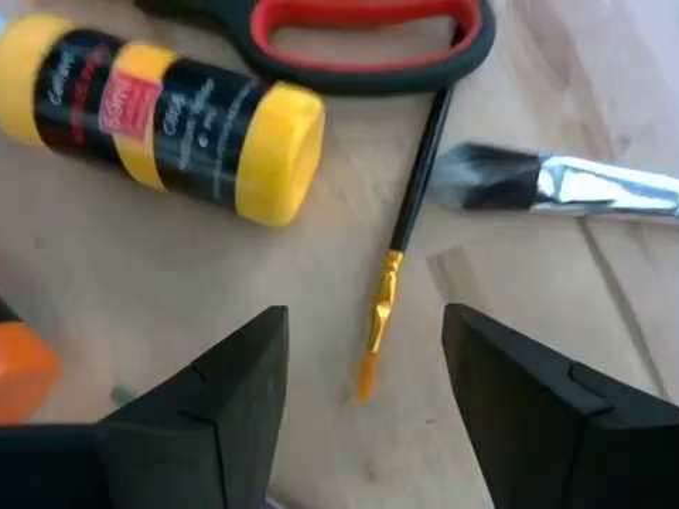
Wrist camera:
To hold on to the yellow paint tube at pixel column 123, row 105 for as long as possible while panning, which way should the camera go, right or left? left
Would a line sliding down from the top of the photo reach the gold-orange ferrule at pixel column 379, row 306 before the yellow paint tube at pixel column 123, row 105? no
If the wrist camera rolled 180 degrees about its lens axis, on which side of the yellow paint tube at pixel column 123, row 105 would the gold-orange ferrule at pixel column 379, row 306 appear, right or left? left
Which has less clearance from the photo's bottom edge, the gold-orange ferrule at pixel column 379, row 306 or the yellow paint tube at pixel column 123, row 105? the gold-orange ferrule
